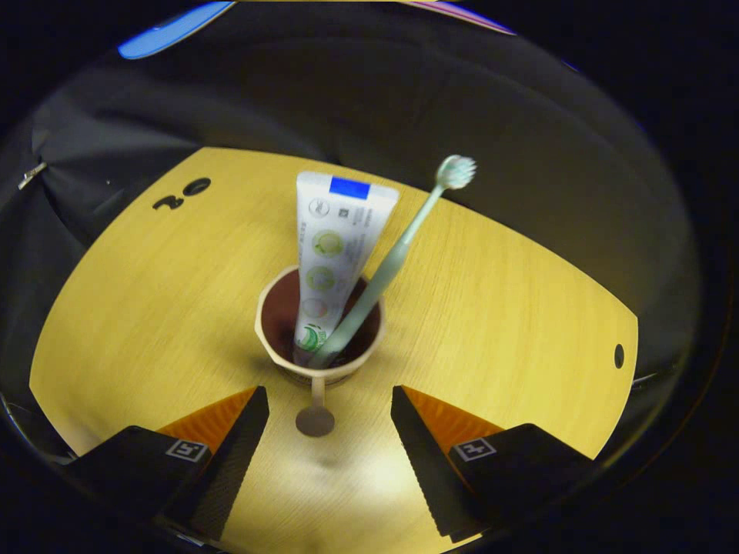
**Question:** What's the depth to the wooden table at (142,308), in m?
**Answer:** I'd say 0.264 metres.

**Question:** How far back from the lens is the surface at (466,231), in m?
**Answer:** Close to 0.407 metres.

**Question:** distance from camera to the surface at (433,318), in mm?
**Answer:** 322 millimetres.

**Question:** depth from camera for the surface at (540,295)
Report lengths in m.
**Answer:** Looks like 0.367 metres.

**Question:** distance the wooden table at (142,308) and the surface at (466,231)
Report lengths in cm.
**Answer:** roughly 56.2 centimetres

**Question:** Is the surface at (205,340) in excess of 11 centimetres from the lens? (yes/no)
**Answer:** Yes.

